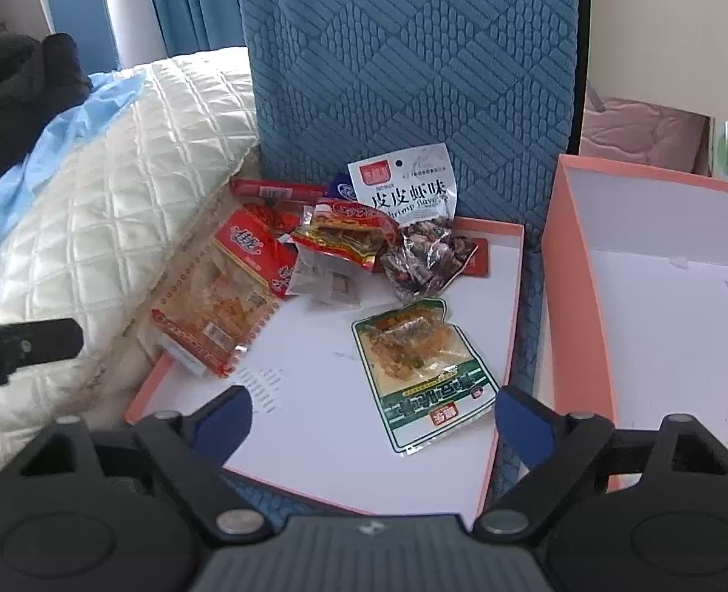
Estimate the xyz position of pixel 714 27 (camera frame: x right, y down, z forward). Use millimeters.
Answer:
(358, -276, 286)

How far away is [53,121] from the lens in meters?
0.580

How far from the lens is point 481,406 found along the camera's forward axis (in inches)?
14.46

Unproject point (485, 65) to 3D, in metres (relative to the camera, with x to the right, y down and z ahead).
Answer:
(0.119, -0.227, 0.388)

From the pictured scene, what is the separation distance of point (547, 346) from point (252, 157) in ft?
1.317

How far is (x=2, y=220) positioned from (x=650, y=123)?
1256 millimetres

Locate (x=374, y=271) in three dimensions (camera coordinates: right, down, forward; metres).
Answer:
(0.013, -0.028, 0.511)

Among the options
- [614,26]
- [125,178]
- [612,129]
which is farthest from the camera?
[612,129]

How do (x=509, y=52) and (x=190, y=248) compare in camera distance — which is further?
(x=190, y=248)

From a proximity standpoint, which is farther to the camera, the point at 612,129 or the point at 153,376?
the point at 612,129

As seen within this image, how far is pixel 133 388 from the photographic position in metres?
0.394

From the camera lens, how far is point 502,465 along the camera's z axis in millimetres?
338

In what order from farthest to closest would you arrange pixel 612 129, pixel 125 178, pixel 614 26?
pixel 612 129 → pixel 125 178 → pixel 614 26

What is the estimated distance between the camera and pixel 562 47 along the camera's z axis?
339mm

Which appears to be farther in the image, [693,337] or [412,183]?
[412,183]

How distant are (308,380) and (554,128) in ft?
1.150

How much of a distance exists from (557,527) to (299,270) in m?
0.426

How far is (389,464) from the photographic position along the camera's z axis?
36.0 cm

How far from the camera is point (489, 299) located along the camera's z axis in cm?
46.2

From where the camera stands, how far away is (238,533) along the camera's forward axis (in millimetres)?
54

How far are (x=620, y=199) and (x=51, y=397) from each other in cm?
57.9

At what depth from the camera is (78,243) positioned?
0.381 m

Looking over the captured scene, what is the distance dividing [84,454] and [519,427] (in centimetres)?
10.4
